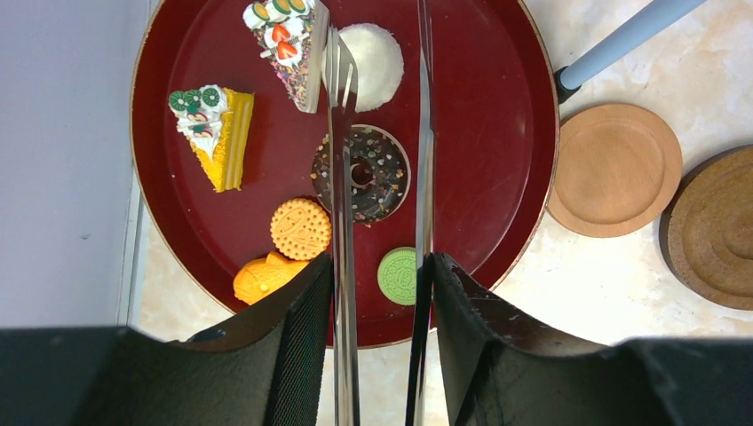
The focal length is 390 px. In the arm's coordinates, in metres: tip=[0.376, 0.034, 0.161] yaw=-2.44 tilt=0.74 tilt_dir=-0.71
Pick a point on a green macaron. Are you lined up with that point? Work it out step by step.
Green macaron: at (396, 272)
Where the gripper would land if lowered straight down: (411, 212)
Error right in the image ≈ -0.010 m
Error up in the image ≈ -0.045 m
Image right, in the arm's axes = (cos(yaw), sin(yaw)) = (cos(-2.44), sin(-2.44)) = (-0.764, -0.645)
Image up, in the arm's axes = (-sin(yaw), cos(yaw)) = (0.645, -0.764)
Move = error right × image right + error up × image up = -0.010 × (-0.764, -0.645) + (-0.045) × (0.645, -0.764) = (-0.021, 0.041) m
Goal = tip + move = (0.376, 0.034) + (-0.021, 0.041) = (0.355, 0.075) m
Distance to move = √((-0.021)² + 0.041²) = 0.046 m
Lined up (within 0.02 m)? 0.046 ≥ 0.02, so no
